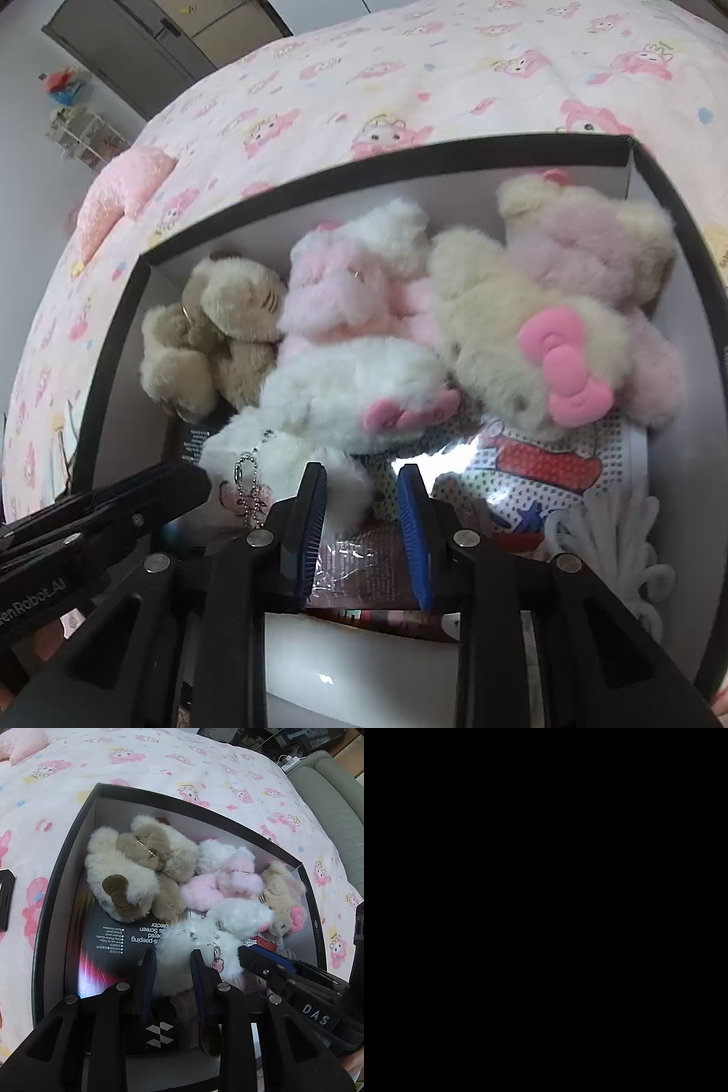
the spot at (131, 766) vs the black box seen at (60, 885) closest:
The black box seen at (60, 885)
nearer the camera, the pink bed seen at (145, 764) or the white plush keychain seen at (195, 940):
The white plush keychain
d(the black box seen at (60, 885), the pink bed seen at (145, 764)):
353mm
